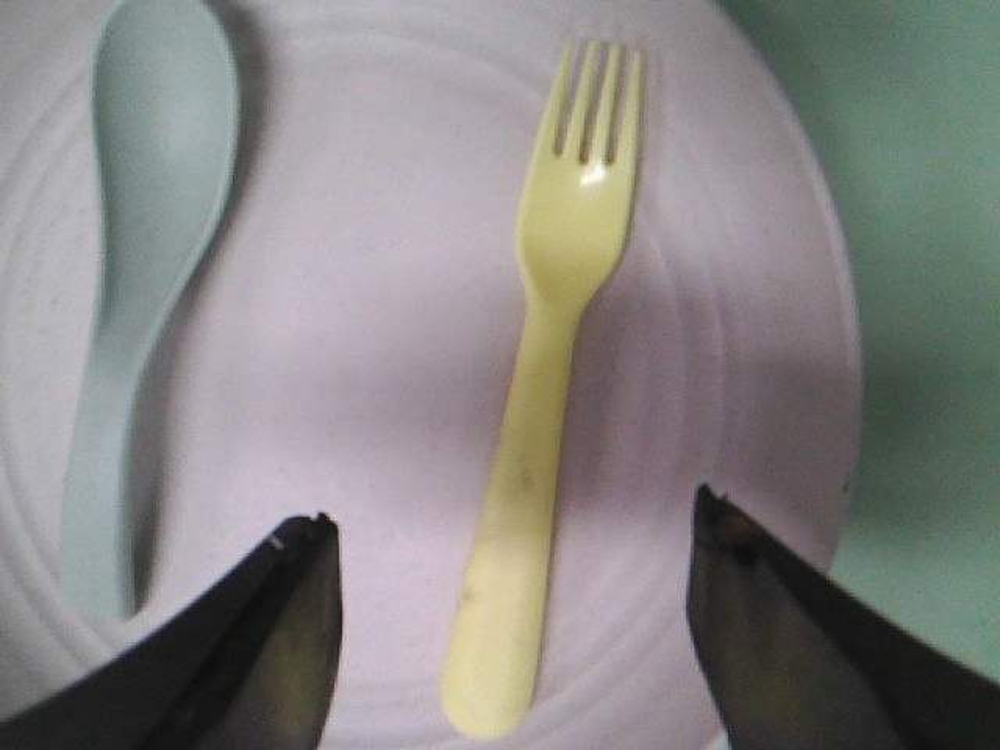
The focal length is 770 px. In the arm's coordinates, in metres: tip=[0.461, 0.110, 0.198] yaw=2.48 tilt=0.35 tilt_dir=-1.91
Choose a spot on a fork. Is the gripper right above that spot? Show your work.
Fork: at (574, 219)
Where the gripper would land: (543, 485)
Error right in the image ~ 0.009 m
Error up in the image ~ 0.062 m
Image right, in the arm's axes = (cos(yaw), sin(yaw)) = (cos(2.48), sin(2.48)) = (-0.789, 0.614)
Image up, in the arm's axes = (-sin(yaw), cos(yaw)) = (-0.614, -0.789)
Move = error right * image right + error up * image up = 0.009 * (-0.789, 0.614) + 0.062 * (-0.614, -0.789) = (-0.045, -0.043) m
Goal = tip + move = (0.461, 0.110) + (-0.045, -0.043) = (0.416, 0.067) m
Distance to move = sqrt((-0.045)**2 + (-0.043)**2) = 0.062 m
Lined up (within 0.02 m)? 0.062 >= 0.02, so no
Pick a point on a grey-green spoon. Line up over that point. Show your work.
Grey-green spoon: at (164, 71)
Where the gripper would land: (543, 485)
Error right in the image ~ -0.082 m
Error up in the image ~ 0.097 m
Image right, in the arm's axes = (cos(yaw), sin(yaw)) = (cos(2.48), sin(2.48)) = (-0.789, 0.614)
Image up, in the arm's axes = (-sin(yaw), cos(yaw)) = (-0.614, -0.789)
Move = error right * image right + error up * image up = -0.082 * (-0.789, 0.614) + 0.097 * (-0.614, -0.789) = (0.005, -0.127) m
Goal = tip + move = (0.461, 0.110) + (0.005, -0.127) = (0.466, -0.017) m
Distance to move = sqrt(0.005**2 + (-0.127)**2) = 0.127 m
Lined up before the move (within 0.02 m)? 0.127 >= 0.02, so no
